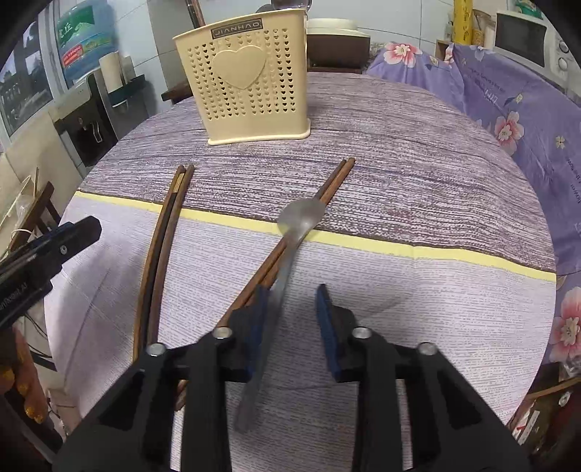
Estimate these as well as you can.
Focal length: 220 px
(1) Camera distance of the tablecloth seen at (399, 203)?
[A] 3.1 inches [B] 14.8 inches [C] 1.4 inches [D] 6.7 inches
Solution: D
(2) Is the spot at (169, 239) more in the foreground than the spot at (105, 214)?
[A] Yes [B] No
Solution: A
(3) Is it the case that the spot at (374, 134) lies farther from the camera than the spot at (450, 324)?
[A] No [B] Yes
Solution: B
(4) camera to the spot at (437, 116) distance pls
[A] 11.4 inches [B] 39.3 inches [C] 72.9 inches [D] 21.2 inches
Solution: A
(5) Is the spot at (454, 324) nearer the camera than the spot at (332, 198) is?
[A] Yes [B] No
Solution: A
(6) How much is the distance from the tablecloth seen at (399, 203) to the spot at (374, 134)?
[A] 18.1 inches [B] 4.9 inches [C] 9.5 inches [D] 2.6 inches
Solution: B
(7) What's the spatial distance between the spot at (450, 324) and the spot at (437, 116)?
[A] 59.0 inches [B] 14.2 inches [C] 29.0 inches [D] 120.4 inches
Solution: B
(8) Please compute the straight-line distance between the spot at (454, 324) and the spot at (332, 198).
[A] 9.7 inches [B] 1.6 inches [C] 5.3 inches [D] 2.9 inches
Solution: C
